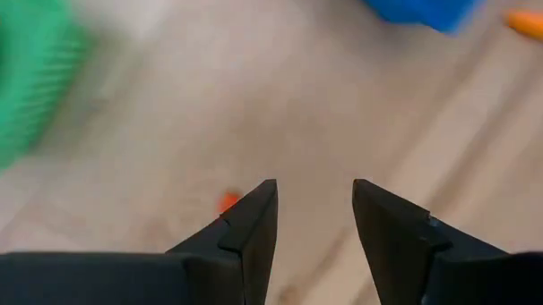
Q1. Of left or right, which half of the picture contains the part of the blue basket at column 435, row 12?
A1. right

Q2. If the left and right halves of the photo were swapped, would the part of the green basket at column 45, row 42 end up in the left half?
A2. no

